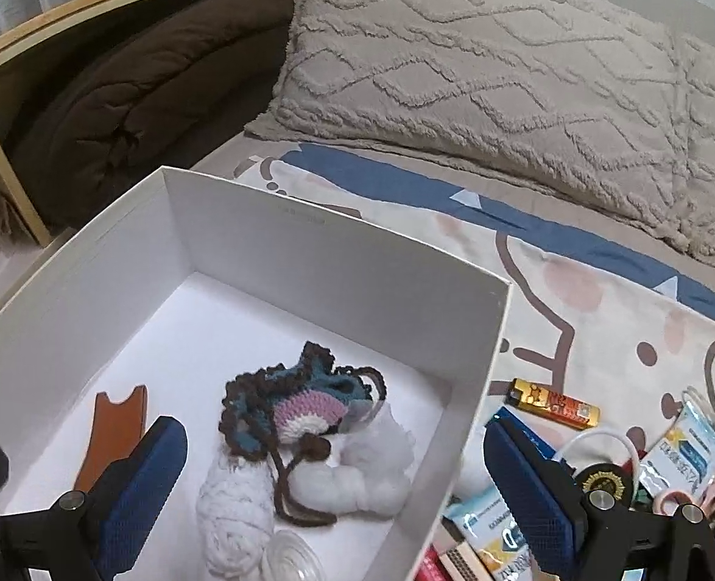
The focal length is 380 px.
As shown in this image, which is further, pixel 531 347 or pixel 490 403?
pixel 531 347

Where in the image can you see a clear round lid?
(295, 573)

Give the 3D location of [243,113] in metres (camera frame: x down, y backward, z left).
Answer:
(-0.285, -0.535, 0.176)

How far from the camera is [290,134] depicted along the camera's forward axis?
54.0 cm

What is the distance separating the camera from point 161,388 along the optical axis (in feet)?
0.83

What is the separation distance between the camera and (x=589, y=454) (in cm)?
22.1

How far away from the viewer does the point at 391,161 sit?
49.4cm

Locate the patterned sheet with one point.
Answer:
(608, 311)

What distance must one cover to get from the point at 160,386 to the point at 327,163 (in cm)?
31.7

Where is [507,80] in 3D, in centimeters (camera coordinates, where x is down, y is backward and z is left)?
(-28.8, -42.6, -20.5)

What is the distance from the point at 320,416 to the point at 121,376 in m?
0.17

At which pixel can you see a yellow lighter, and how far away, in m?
[553,405], 0.248 m

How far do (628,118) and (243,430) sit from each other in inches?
23.08

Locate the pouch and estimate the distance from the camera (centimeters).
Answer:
[298, 402], 21.5 centimeters

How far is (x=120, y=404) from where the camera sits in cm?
23.2

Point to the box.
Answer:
(474, 384)

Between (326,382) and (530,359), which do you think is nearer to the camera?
(326,382)

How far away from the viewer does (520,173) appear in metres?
0.47

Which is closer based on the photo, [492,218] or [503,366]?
[503,366]

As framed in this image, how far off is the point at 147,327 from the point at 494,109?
480mm

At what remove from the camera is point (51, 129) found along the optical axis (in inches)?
11.95

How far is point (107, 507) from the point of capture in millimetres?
58
